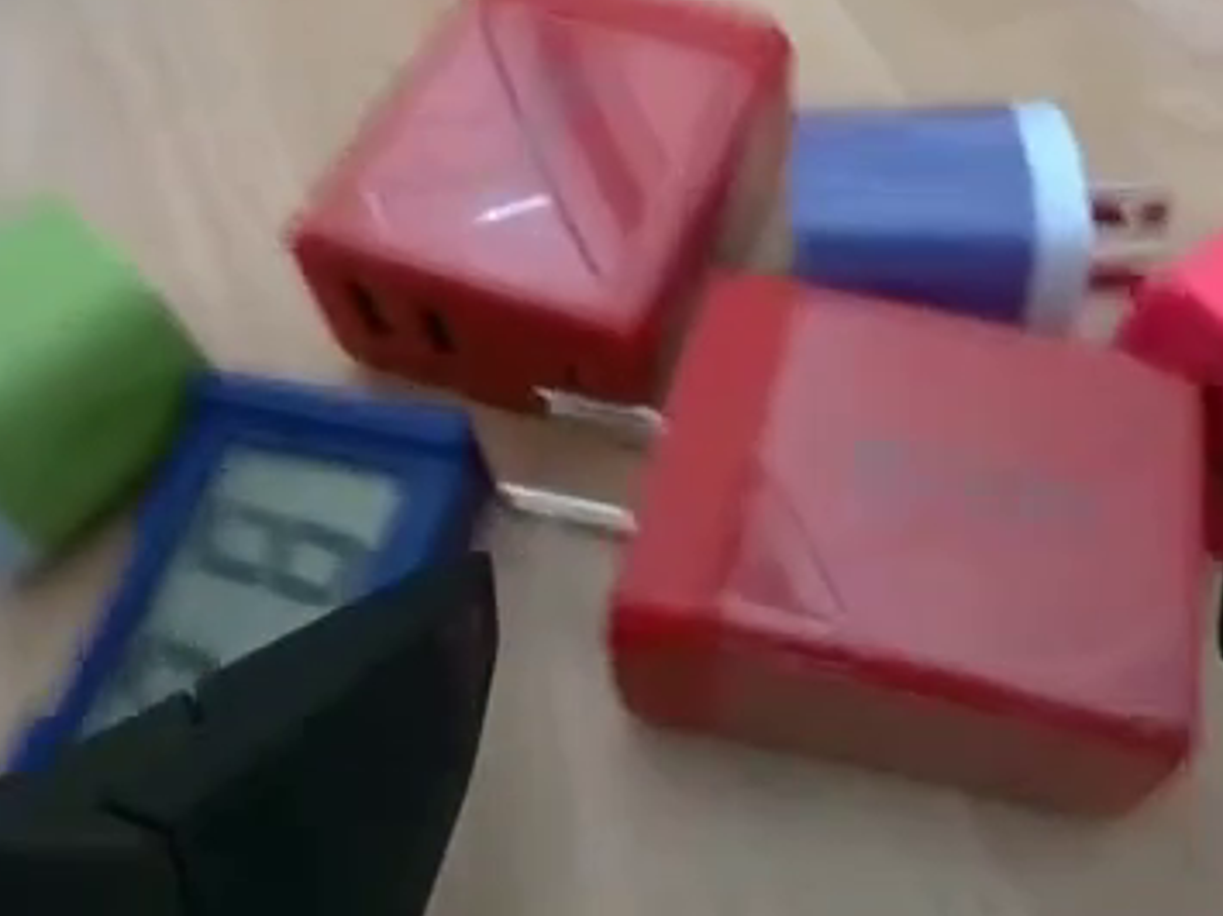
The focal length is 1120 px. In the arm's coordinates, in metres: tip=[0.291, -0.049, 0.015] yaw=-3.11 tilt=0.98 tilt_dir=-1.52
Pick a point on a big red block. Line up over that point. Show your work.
Big red block: pixel (914, 538)
Going straight down, the gripper lands at: (857, 593)
Offset right in the picture ≈ 0.005 m
Offset up in the picture ≈ 0.003 m
Picture right, in the arm's axes = (cos(yaw), sin(yaw)) = (cos(-3.11), sin(-3.11)) = (-1.000, -0.032)
Picture up, in the arm's axes = (-sin(yaw), cos(yaw)) = (0.032, -1.000)
Move = offset right × picture right + offset up × picture up = 0.005 × (-1.000, -0.032) + 0.003 × (0.032, -1.000) = (-0.005, -0.003) m
Target = tip + move = (0.291, -0.049) + (-0.005, -0.003) = (0.286, -0.052) m
Length of the move = √((-0.005)² + (-0.003)²) = 0.006 m
Lined up before the move (within 0.02 m)? 0.006 < 0.02, so yes
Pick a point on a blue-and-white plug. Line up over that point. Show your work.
Blue-and-white plug: pixel (942, 208)
Going straight down, the gripper lands at: (857, 593)
Offset right in the picture ≈ 0.011 m
Offset up in the picture ≈ 0.047 m
Picture right, in the arm's axes = (cos(yaw), sin(yaw)) = (cos(-3.11), sin(-3.11)) = (-1.000, -0.032)
Picture up, in the arm's axes = (-sin(yaw), cos(yaw)) = (0.032, -1.000)
Move = offset right × picture right + offset up × picture up = 0.011 × (-1.000, -0.032) + 0.047 × (0.032, -1.000) = (-0.009, -0.047) m
Target = tip + move = (0.291, -0.049) + (-0.009, -0.047) = (0.282, -0.096) m
Length of the move = √((-0.009)² + (-0.047)²) = 0.048 m
Lined up before the move (within 0.02 m)? 0.048 ≥ 0.02, so no
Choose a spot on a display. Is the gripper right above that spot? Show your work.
Display: pixel (256, 563)
Going straight down, the gripper lands at: (857, 593)
Offset right in the picture ≈ -0.065 m
Offset up in the picture ≈ 0.007 m
Picture right, in the arm's axes = (cos(yaw), sin(yaw)) = (cos(-3.11), sin(-3.11)) = (-1.000, -0.032)
Picture up, in the arm's axes = (-sin(yaw), cos(yaw)) = (0.032, -1.000)
Move = offset right × picture right + offset up × picture up = -0.065 × (-1.000, -0.032) + 0.007 × (0.032, -1.000) = (0.065, -0.005) m
Target = tip + move = (0.291, -0.049) + (0.065, -0.005) = (0.356, -0.054) m
Length of the move = √(0.065² + (-0.005)²) = 0.065 m
Lined up (within 0.02 m)? 0.065 ≥ 0.02, so no
